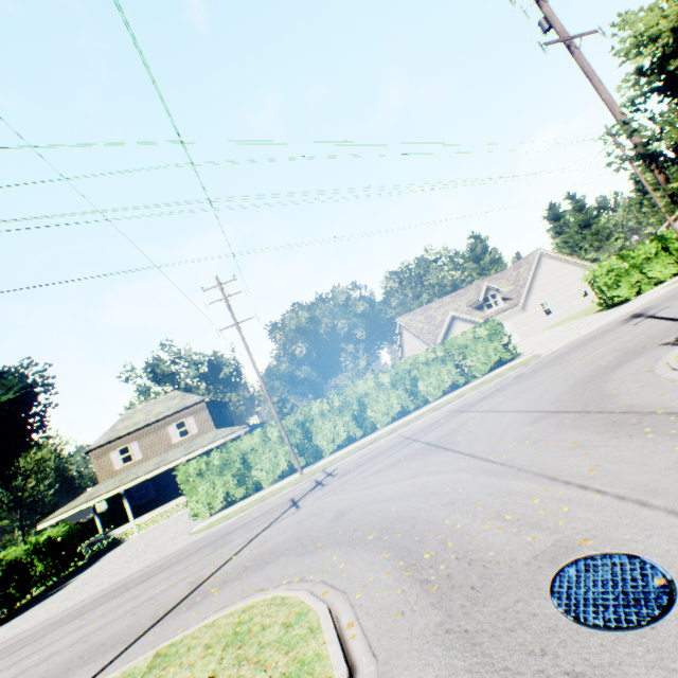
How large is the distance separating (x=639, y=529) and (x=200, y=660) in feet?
22.3

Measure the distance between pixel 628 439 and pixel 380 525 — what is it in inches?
203

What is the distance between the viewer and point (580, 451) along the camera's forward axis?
21.8 ft

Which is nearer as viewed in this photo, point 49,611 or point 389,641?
point 389,641

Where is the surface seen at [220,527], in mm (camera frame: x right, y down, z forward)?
(-5246, 8351, 15055)

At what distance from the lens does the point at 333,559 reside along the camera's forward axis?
704cm

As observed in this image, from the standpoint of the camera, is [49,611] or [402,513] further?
[49,611]

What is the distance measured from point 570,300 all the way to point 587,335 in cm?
1976

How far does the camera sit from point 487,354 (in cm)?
2194

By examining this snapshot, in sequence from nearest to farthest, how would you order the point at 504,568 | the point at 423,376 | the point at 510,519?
the point at 504,568
the point at 510,519
the point at 423,376

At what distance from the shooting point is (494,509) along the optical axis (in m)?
6.07

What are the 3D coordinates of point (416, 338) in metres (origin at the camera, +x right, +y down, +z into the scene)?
(8.30, -0.06, 36.12)

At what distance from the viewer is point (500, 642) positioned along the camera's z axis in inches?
139

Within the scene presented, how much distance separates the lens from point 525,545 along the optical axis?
189 inches

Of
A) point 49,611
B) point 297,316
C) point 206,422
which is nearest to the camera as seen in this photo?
point 49,611

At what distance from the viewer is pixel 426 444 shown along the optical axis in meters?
12.5

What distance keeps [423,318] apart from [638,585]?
1344 inches

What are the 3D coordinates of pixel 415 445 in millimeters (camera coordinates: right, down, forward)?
(2965, 4110, 13086)

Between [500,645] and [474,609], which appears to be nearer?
[500,645]

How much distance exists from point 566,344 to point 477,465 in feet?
48.2

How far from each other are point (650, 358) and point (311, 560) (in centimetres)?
1104

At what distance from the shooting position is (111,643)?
27.0ft

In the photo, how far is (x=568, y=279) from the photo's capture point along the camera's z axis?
118ft
